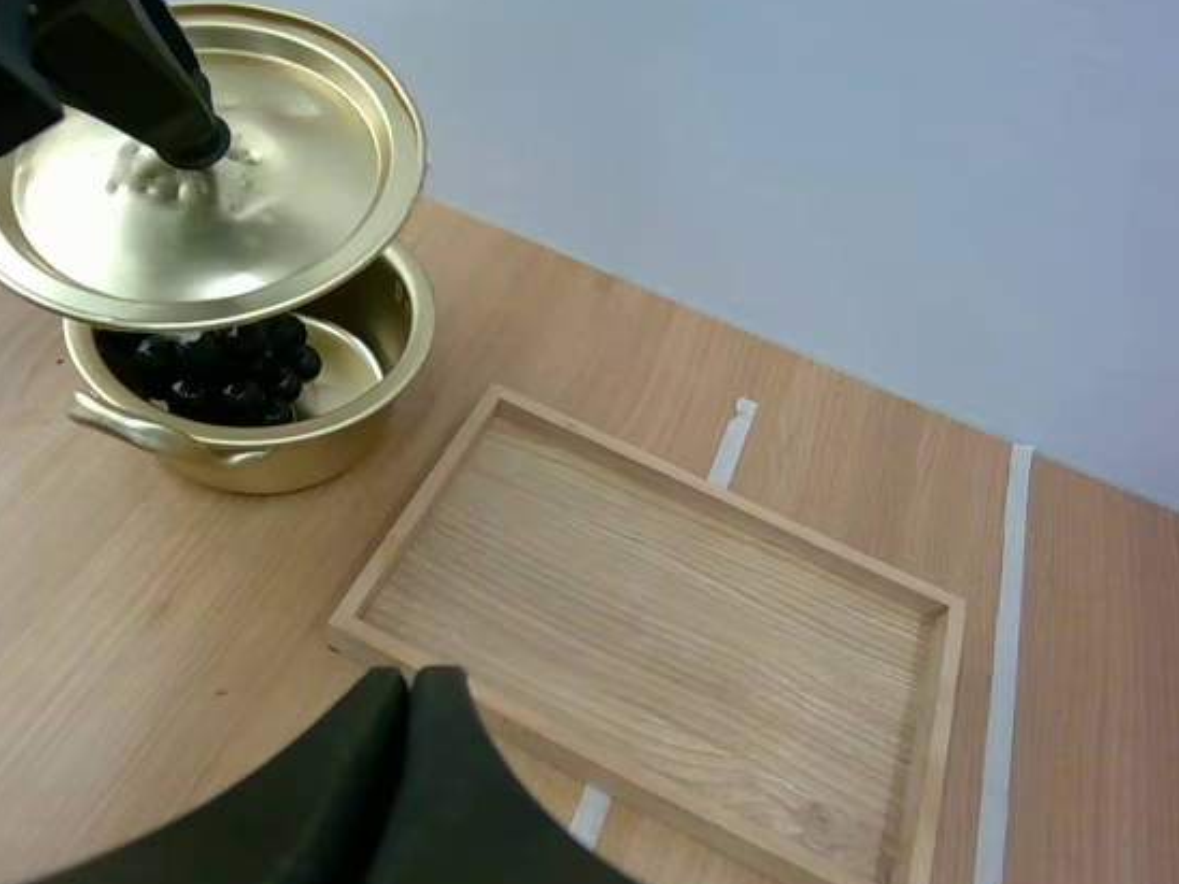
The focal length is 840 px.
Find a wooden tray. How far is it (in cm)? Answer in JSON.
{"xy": [642, 463], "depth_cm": 42.2}
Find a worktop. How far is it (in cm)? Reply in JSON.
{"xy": [76, 642], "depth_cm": 35.2}
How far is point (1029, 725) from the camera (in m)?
0.392
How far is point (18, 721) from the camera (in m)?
0.330
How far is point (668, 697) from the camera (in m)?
0.367
